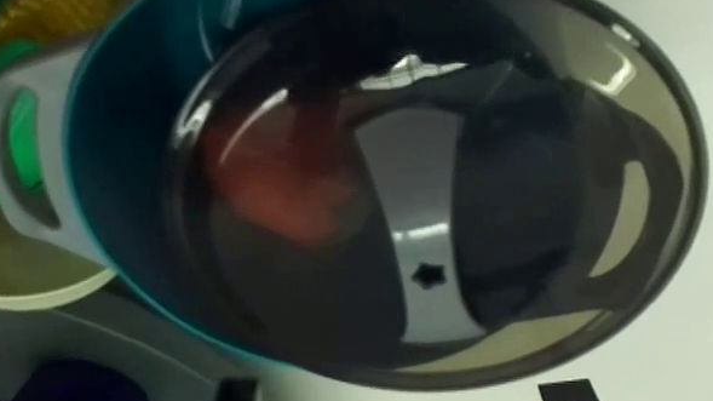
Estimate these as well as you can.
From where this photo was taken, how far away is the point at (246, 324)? approx. 0.201 m
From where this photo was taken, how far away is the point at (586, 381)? approx. 0.348 m
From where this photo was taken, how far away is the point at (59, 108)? approx. 0.182 m
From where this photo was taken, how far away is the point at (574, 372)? approx. 0.346 m
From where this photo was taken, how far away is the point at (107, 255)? approx. 0.205 m
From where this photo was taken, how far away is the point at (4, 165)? approx. 0.191 m
